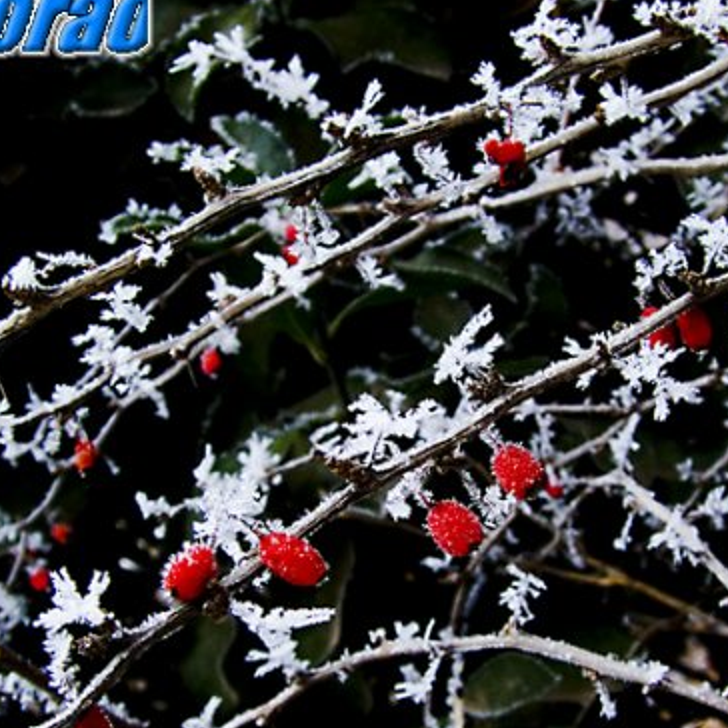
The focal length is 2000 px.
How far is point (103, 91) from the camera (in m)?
0.385
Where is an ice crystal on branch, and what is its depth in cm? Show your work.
Position in the image: (279, 635)
Opposite edges: (247, 653), (333, 615)
Size in the image = √((333 − 247)² + (653 − 615)²) = 94 px
Real size ≈ 1.3 cm
Distance = focal length × real size ÷ size in the image = 2000 × 1.3 ÷ 94 = 27.7 cm
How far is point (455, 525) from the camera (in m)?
0.261
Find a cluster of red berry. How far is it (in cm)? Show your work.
Position in the image: (465, 519)
Opposite edges: (437, 543), (535, 457)
Size in the image = √((535 − 437)² + (543 − 457)²) = 130 px
Real size ≈ 1.7 cm
Distance = focal length × real size ÷ size in the image = 2000 × 1.7 ÷ 130 = 26.2 cm
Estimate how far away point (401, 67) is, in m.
0.378
